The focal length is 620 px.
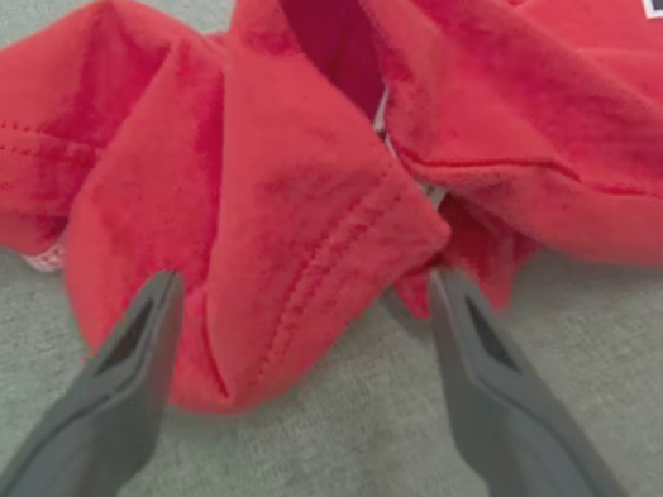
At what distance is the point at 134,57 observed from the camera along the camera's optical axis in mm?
141

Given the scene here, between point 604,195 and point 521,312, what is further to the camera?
point 521,312

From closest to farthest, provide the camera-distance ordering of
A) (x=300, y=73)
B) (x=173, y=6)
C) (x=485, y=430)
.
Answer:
(x=485, y=430) < (x=300, y=73) < (x=173, y=6)

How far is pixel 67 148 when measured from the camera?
0.442 ft

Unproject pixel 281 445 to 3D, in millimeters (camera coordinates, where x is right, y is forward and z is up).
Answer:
(-11, 135, -45)

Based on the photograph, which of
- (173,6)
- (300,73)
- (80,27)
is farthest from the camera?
(173,6)

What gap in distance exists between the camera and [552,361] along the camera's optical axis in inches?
6.23

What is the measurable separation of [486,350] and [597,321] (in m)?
0.09

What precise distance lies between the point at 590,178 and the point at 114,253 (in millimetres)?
108

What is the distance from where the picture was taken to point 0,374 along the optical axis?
0.14 meters

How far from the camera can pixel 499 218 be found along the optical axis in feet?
0.46

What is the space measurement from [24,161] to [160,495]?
7.7cm

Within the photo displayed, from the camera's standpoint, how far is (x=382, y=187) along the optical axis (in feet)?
0.38

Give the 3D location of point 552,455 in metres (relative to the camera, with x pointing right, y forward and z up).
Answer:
(0.026, 0.072, -0.024)

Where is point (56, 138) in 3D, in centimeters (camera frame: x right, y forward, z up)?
(-6.1, 13.3, 2.4)

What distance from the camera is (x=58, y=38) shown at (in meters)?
0.14

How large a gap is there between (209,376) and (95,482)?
0.155ft

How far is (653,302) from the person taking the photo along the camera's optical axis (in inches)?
6.92

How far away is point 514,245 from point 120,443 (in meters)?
0.11

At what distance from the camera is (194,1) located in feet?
0.85

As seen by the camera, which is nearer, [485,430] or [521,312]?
[485,430]

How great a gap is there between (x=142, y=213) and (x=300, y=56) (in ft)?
0.16

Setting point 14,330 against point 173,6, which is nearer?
point 14,330
